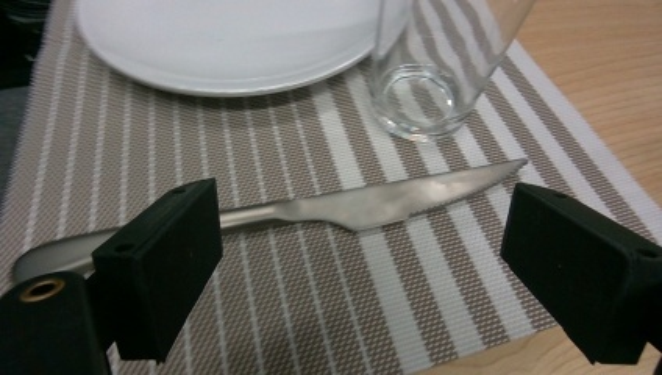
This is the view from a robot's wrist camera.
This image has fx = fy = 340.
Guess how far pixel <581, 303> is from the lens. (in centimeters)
7.0cm.

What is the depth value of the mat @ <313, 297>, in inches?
5.4in.

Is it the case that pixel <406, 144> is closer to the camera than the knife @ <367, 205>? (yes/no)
No.

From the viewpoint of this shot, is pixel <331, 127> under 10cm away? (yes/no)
No.

